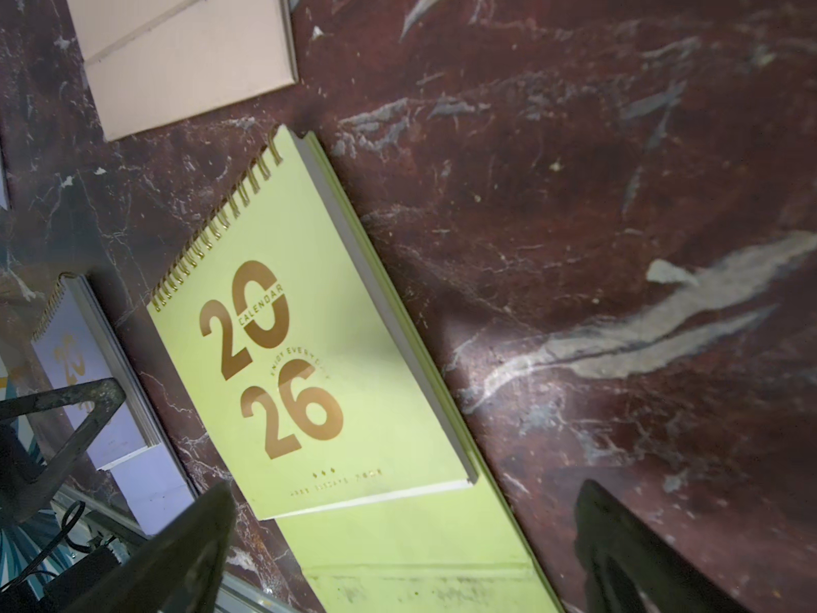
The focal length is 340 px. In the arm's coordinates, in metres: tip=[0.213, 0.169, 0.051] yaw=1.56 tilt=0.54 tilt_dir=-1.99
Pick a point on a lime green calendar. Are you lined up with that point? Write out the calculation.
Lime green calendar: at (328, 411)
Going straight down, the gripper lands at: (448, 435)
Error right in the picture ~ -0.055 m
Error up in the picture ~ -0.007 m, ignoring height (the point only appears above the landing spot because of the viewpoint)
Picture right, in the arm's axes = (cos(yaw), sin(yaw)) = (cos(1.56), sin(1.56)) = (0.011, 1.000)
Picture up, in the arm's axes = (-sin(yaw), cos(yaw)) = (-1.000, 0.011)
Move = error right * picture right + error up * picture up = -0.055 * (0.011, 1.000) + (-0.007) * (-1.000, 0.011) = (0.006, -0.055) m
Goal = tip + move = (0.213, 0.169) + (0.006, -0.055) = (0.219, 0.114) m
Distance to move = sqrt(0.006**2 + (-0.055)**2) = 0.055 m
Lined up (within 0.02 m)? 0.055 >= 0.02, so no
